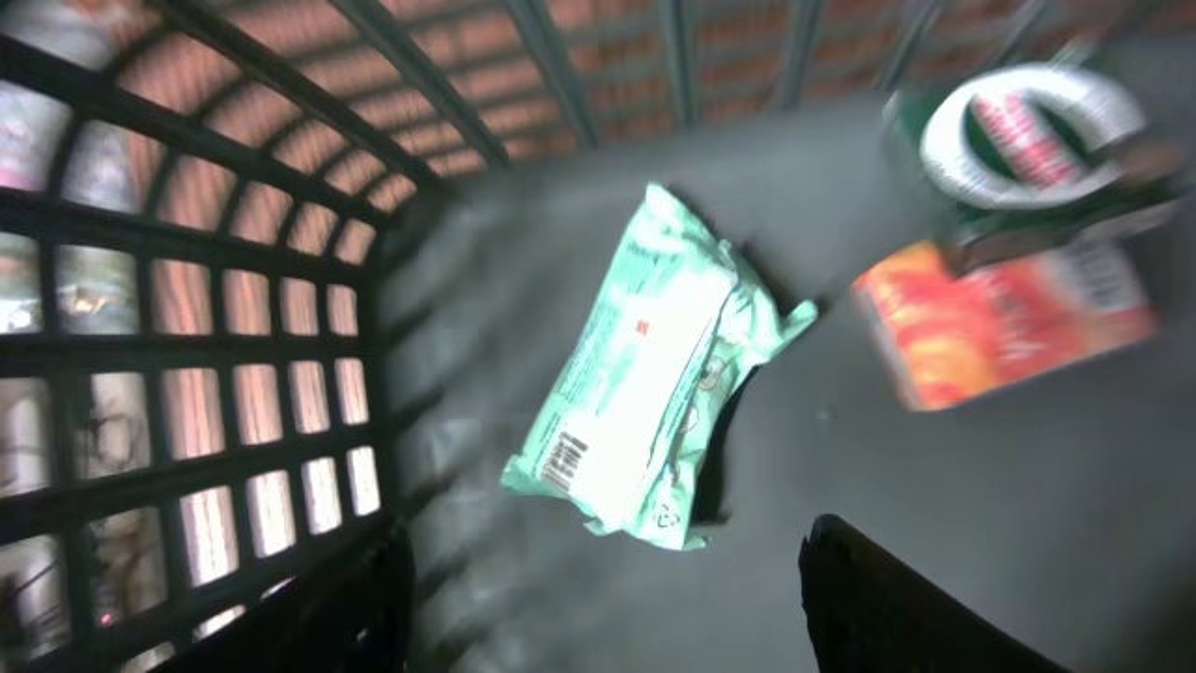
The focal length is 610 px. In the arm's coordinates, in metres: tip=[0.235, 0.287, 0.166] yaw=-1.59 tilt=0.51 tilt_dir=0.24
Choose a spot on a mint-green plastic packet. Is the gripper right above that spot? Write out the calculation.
Mint-green plastic packet: at (643, 365)
Spot straight below the gripper: (647, 447)
Error right in the image ≈ -0.003 m
Error up in the image ≈ 0.028 m
Image right, in the arm's axes = (cos(yaw), sin(yaw)) = (cos(-1.59), sin(-1.59)) = (-0.019, -1.000)
Image up, in the arm's axes = (-sin(yaw), cos(yaw)) = (1.000, -0.019)
Move = error right × image right + error up × image up = -0.003 × (-0.019, -1.000) + 0.028 × (1.000, -0.019) = (0.028, 0.002) m
Goal = tip + move = (0.235, 0.287) + (0.028, 0.002) = (0.263, 0.289) m
Distance to move = √(0.028² + 0.002²) = 0.028 m
Lined up (within 0.02 m)? 0.028 ≥ 0.02, so no
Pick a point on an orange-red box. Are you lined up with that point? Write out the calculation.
Orange-red box: at (1011, 328)
Spot straight below the gripper: (647, 447)
Error right in the image ≈ 0.116 m
Error up in the image ≈ 0.041 m
Image right, in the arm's axes = (cos(yaw), sin(yaw)) = (cos(-1.59), sin(-1.59)) = (-0.019, -1.000)
Image up, in the arm's axes = (-sin(yaw), cos(yaw)) = (1.000, -0.019)
Move = error right × image right + error up × image up = 0.116 × (-0.019, -1.000) + 0.041 × (1.000, -0.019) = (0.039, -0.117) m
Goal = tip + move = (0.235, 0.287) + (0.039, -0.117) = (0.274, 0.170) m
Distance to move = √(0.039² + (-0.117)²) = 0.123 m
Lined up (within 0.02 m)? 0.123 ≥ 0.02, so no
